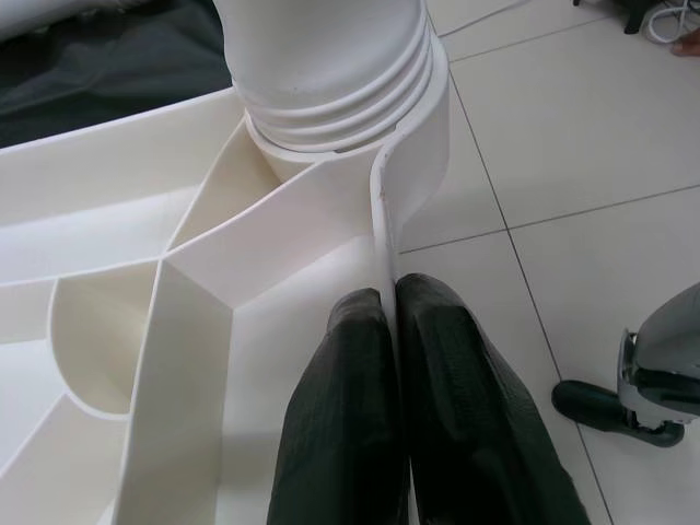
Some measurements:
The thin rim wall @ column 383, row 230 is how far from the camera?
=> 9 cm
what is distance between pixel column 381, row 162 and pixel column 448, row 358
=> 5 cm
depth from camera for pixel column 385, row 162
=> 10 cm
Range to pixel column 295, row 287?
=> 15 cm
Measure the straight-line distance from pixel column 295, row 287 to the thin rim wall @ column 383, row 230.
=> 6 cm
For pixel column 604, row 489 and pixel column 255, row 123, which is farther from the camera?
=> Pixel column 604, row 489
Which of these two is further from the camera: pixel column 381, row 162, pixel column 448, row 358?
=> Pixel column 381, row 162
